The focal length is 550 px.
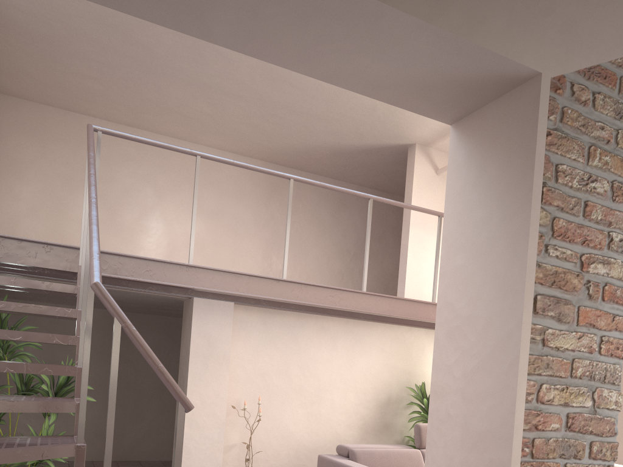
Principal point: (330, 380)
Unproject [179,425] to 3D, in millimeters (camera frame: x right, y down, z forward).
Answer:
(-712, 214, 2609)

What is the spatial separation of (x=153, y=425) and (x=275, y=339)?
2.81 m

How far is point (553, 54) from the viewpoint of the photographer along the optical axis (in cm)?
151

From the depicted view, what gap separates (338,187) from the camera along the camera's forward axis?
534cm

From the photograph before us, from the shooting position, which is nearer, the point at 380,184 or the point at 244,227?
the point at 244,227

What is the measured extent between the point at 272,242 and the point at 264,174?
93 centimetres

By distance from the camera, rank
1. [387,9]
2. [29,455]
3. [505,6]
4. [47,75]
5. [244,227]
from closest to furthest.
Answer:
[387,9]
[505,6]
[29,455]
[47,75]
[244,227]

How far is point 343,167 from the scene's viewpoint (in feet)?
25.0

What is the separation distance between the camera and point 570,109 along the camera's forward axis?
1.56 meters

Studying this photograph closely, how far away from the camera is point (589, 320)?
1627mm

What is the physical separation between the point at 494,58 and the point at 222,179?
6479 millimetres

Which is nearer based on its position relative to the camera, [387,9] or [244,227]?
[387,9]

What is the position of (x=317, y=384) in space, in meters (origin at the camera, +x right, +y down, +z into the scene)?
(-0.14, 0.04, 6.12)

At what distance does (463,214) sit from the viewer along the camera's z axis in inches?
69.1

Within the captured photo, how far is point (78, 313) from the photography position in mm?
3621

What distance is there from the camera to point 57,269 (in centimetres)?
401

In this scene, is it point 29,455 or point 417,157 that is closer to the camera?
point 29,455

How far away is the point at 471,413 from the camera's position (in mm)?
1661

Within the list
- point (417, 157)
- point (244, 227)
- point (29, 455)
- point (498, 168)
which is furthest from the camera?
point (244, 227)

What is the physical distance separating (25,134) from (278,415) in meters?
4.37

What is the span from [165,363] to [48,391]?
3.01 meters

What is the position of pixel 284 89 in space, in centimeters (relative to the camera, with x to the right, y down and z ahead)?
(-47, -298, 564)

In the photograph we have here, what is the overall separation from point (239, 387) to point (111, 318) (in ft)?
8.98
